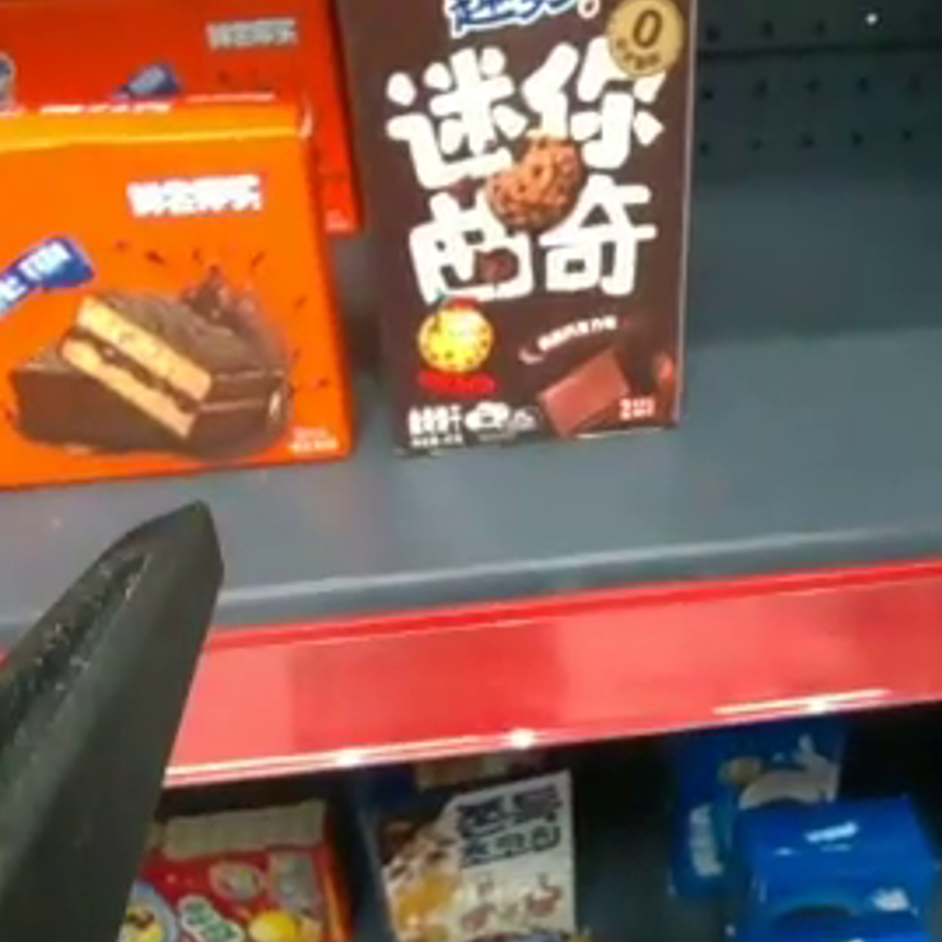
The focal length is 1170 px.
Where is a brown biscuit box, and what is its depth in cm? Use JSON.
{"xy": [516, 64], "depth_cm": 29.6}
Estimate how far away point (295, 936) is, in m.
0.665
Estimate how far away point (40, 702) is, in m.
0.095
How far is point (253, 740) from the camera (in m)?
0.309
